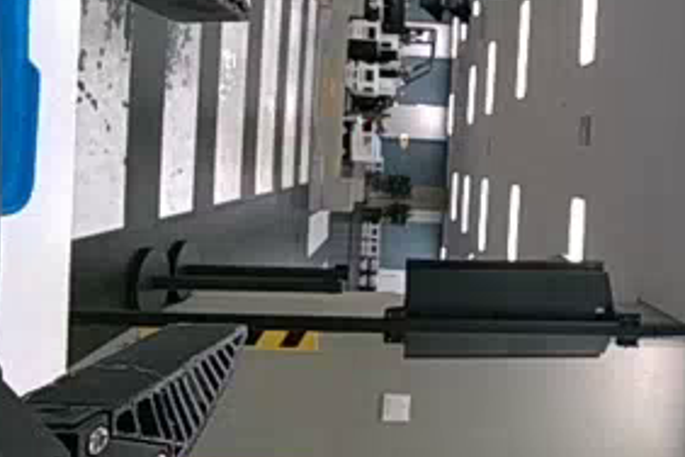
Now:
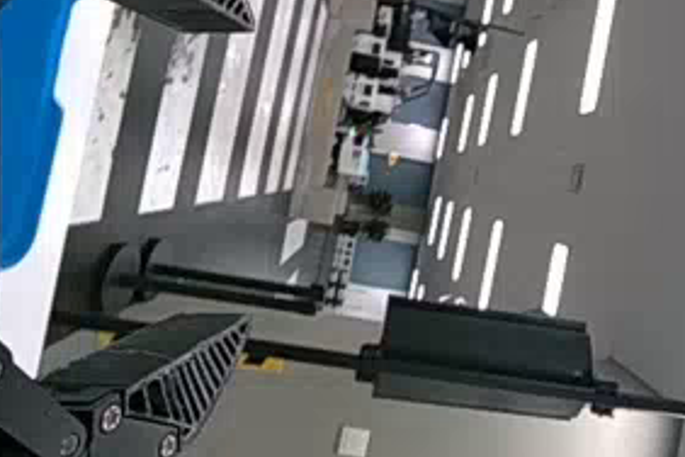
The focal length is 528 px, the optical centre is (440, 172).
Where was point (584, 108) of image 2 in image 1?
[583, 59]
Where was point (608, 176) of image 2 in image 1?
[615, 123]
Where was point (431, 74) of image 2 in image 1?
[430, 51]
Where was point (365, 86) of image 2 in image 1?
[366, 72]
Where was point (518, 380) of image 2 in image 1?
[541, 322]
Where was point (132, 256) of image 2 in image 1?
[160, 259]
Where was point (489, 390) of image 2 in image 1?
[514, 335]
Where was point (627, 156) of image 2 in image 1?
[632, 100]
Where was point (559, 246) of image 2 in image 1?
[577, 201]
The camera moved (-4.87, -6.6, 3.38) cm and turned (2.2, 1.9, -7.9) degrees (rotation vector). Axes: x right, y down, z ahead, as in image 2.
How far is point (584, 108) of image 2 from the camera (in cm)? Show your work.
Match in image 1: (583, 59)
Lens distortion: small
Without the rotation = (583, 59) rotated by (-2.2, -1.9, 7.9) degrees = (576, 100)
Shift in x = 576 - 584 = -8 px, too small to triangulate
Depth ≈ 446.4 cm
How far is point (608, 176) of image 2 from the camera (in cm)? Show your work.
Match in image 1: (615, 123)
Lens distortion: small
Without the rotation = (615, 123) rotated by (-2.2, -1.9, 7.9) degrees = (599, 167)
Shift in x = 599 - 608 = -9 px, too small to triangulate
Depth ≈ 377.0 cm
